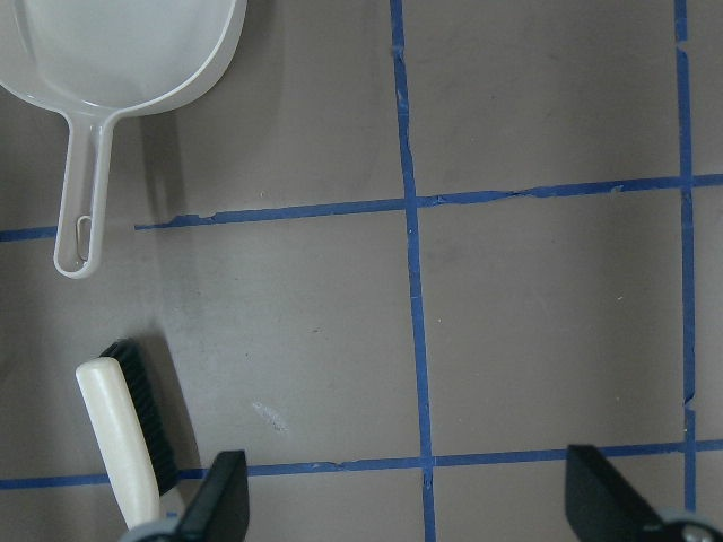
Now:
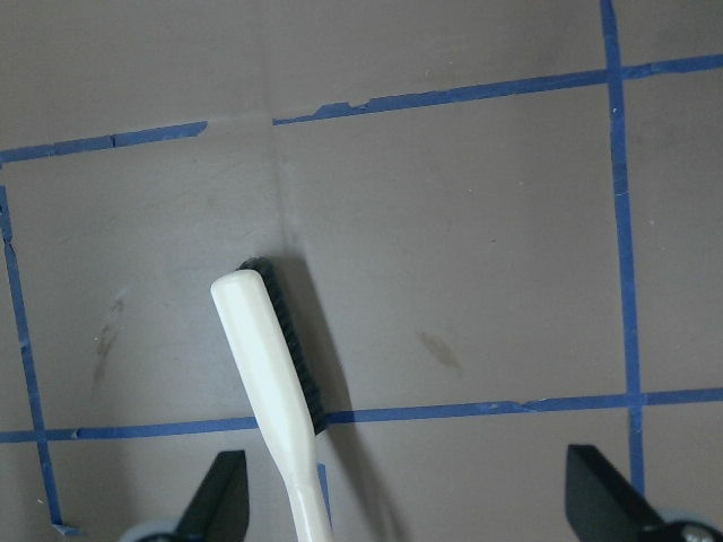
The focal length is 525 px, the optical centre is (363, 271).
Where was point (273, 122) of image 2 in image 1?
[135, 227]
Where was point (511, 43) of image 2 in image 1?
[329, 174]
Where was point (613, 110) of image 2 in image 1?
[410, 231]
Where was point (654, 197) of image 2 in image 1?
[442, 300]
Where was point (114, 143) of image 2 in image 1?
out of view
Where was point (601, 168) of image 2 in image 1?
[400, 276]
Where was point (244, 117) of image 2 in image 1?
[110, 222]
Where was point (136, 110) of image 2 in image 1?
[17, 211]
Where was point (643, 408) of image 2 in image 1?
[433, 468]
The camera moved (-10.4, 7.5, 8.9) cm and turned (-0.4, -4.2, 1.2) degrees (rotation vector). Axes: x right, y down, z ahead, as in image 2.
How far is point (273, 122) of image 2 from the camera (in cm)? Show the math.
In image 1: (135, 227)
Lens distortion: small
Without the rotation = (135, 227) rotated by (0.4, 4.2, -1.2) degrees = (178, 229)
Shift in y = 229 - 122 = 107 px
Pixels from centre = 229 - 271 = -42 px
Depth = (focal length * move down - pixels from centre * move ahead) / shift = (525 * 7.5 - (-42) * 8.9) / 107 = (3937.5 - (-373.8)) / 107 = 4311.3 / 107 = 40.3 cm
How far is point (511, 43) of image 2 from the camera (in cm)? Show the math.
In image 1: (329, 174)
Lens distortion: small
Without the rotation = (329, 174) rotated by (0.4, 4.2, -1.2) degrees = (365, 171)
Shift in x = 365 - 511 = -146 px
Pixels from centre = 365 - 363 = 2 px
Depth = (focal length * move right - pixels from centre * move ahead) / shift = (525 * (-10.4) - 2 * 8.9) / (-146) = (-5460 - 17.8) / (-146) = -5477.8 / (-146) = 37.5 cm
